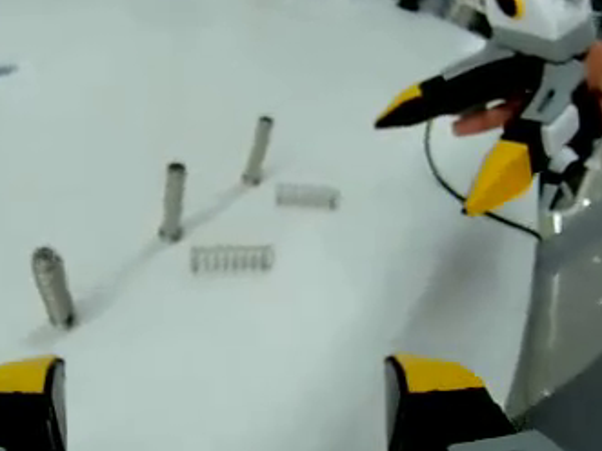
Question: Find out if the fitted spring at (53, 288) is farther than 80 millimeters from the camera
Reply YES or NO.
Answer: YES.

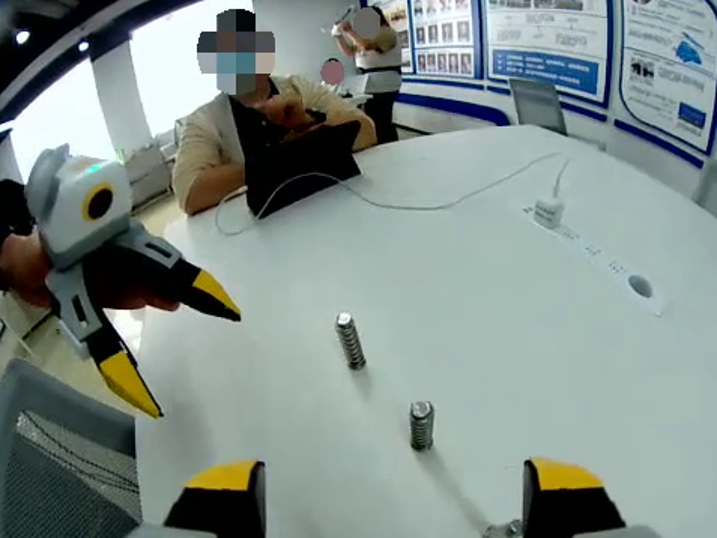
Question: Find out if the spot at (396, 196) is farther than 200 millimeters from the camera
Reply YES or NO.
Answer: YES.

